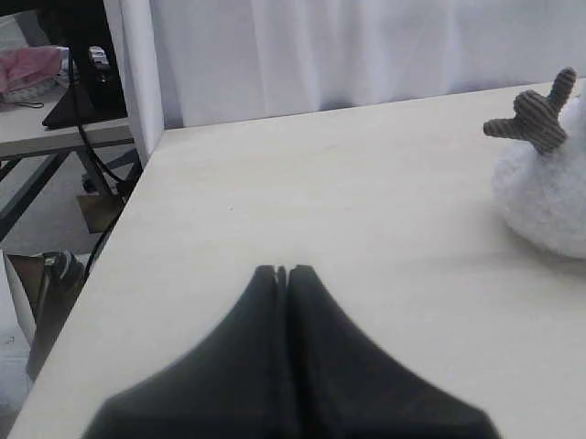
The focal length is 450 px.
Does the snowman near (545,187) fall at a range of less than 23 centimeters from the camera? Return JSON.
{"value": false}

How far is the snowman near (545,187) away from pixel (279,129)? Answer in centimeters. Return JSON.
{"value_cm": 38.5}

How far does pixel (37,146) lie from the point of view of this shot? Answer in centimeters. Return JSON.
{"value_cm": 74.6}

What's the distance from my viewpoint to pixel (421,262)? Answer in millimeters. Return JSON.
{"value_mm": 383}

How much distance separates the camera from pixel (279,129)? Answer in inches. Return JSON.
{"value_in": 25.4}

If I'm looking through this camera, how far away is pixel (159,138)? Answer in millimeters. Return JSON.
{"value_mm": 671}

